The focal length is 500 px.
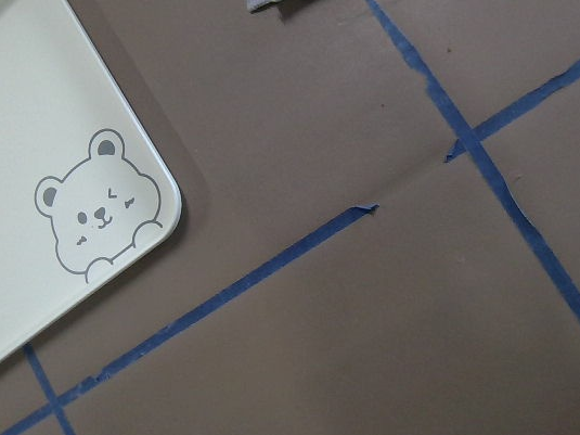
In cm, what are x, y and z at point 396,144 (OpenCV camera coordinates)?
(7.3, -5.0, 34.3)

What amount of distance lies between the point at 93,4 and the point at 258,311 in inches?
11.28

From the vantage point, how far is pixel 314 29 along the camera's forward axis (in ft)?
1.183

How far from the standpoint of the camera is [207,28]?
0.386m

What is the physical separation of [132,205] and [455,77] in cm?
26.0

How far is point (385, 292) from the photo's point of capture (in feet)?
1.129

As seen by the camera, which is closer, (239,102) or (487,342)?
(487,342)

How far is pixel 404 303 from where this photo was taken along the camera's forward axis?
340 mm

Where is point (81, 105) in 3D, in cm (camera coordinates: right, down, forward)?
(-17.3, -9.3, 41.9)

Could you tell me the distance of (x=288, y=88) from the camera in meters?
0.366

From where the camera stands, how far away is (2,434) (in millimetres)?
446

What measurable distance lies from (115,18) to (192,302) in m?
0.238

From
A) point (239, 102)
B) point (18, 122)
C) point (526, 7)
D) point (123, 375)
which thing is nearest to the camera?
point (526, 7)

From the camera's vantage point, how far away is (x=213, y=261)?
0.384 metres

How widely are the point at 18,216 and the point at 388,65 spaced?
0.335 m

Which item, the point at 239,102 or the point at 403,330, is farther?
the point at 239,102

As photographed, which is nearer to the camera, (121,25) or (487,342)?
(487,342)

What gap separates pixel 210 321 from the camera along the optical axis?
38.4 cm

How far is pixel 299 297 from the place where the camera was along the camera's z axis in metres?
0.363

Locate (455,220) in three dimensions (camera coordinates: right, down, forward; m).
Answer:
(0.110, 0.002, 0.331)

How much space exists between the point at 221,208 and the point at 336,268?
9.9 cm

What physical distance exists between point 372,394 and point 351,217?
12.4 centimetres

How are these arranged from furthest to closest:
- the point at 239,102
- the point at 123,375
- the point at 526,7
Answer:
the point at 123,375
the point at 239,102
the point at 526,7
